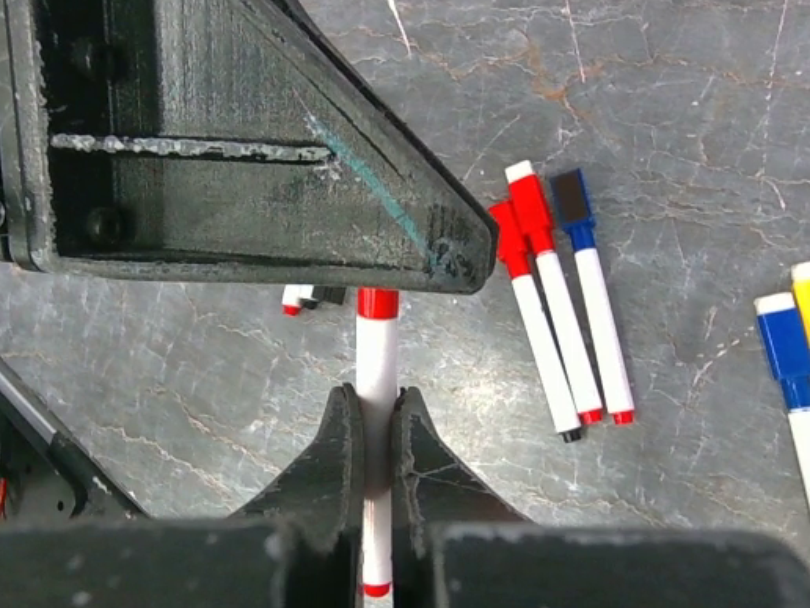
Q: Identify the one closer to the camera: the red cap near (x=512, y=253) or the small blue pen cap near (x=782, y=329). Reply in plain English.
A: The small blue pen cap, by the look of it.
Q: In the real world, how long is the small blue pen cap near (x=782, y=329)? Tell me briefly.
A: Maybe 0.040 m.
